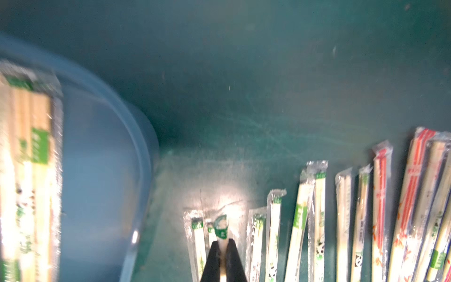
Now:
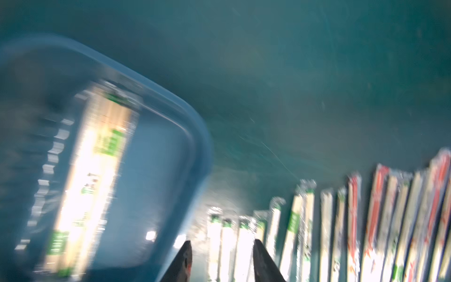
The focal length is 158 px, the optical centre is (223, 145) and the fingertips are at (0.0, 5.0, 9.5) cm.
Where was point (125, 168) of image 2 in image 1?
[66, 177]
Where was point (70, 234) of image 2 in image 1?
[20, 262]
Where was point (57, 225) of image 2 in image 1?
[3, 254]
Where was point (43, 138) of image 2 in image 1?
out of view
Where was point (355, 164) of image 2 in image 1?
[384, 131]
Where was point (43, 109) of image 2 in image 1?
out of view
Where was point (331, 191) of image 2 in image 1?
[350, 173]
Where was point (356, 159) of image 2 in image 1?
[385, 125]
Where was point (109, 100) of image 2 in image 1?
[18, 89]
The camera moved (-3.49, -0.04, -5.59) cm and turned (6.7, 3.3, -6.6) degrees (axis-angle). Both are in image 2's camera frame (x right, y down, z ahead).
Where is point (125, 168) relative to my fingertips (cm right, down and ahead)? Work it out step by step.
In image 1: (66, 177)
Lens distortion: small
Without the rotation = (66, 177) rotated by (-6.7, -3.3, 6.6) degrees = (38, 179)
Disparity in x = 38 - 125 = -87 px
Pixels from centre = 38 - 223 = -185 px
Depth = (focal length * move right - pixels from centre * move ahead) / disparity = (158 * (-3.49) - (-185) * (-5.59)) / (-87) = (-551.42 - 1034.15) / (-87) = -1585.57 / (-87) = 18.2 cm
Right of the camera = (x - centre x) * depth / focal length = (125 - 223) * 18.2 / 158 = -11.3 cm
Down from the camera = (y - centre y) * depth / focal length = (168 - 145) * 18.2 / 158 = 2.6 cm
Offset = (right, down, depth) - fingertips = (-11.3, 2.6, 18.2) - (0.0, 5.0, 9.5) = (-11.3, -2.4, 8.7) cm
If I closed now, would that point be between the fingertips? no
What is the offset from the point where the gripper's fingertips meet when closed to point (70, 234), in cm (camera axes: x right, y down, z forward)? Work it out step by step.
In image 1: (20, 262)
Lens distortion: small
Without the rotation = (20, 262) rotated by (-6.7, -3.3, 6.6) degrees = (-45, 275)
Disparity in x = -45 - 70 = -115 px
Pixels from centre = -45 - 223 = -268 px
Depth = (focal length * move right - pixels from centre * move ahead) / disparity = (158 * (-3.49) - (-268) * (-5.59)) / (-115) = (-551.42 - 1498.12) / (-115) = -2049.54 / (-115) = 17.8 cm
Right of the camera: about -17.4 cm
Down from the camera: about 9.4 cm
Offset = (right, down, depth) - fingertips = (-17.4, 9.4, 17.8) - (0.0, 5.0, 9.5) = (-17.4, 4.4, 8.3) cm
If I closed now, would that point be between the fingertips? no
